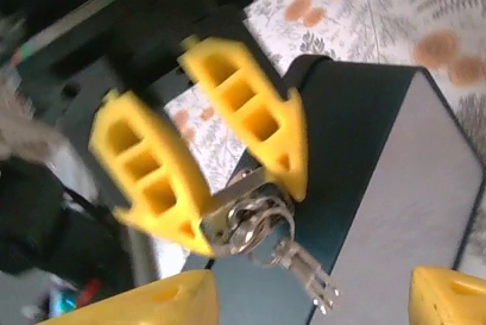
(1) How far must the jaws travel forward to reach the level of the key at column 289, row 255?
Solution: I'd say 4.5 centimeters.
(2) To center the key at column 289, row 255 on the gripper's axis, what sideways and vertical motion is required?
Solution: It's 0.7 centimeters left and 3.2 centimeters down.
